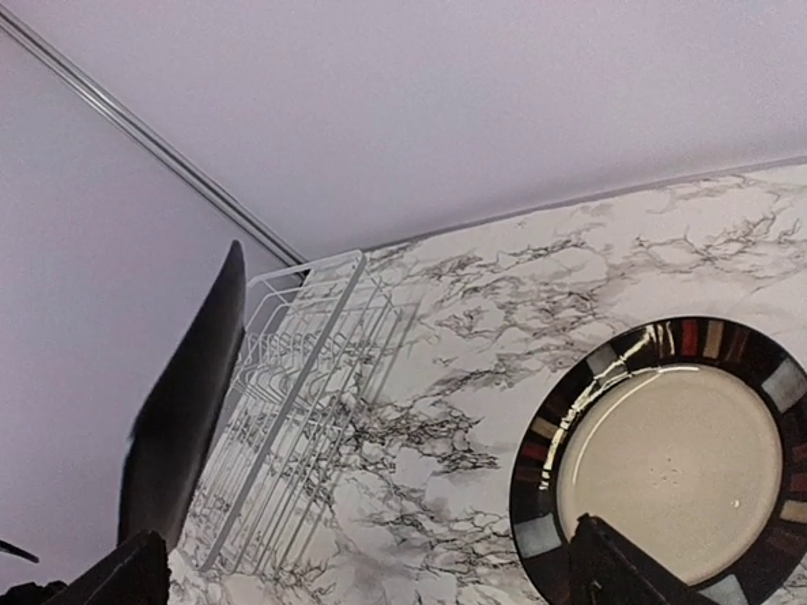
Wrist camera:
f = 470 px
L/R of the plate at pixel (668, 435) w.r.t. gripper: right
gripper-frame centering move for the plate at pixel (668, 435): right: 21 cm, down: 10 cm
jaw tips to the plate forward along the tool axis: 14 cm
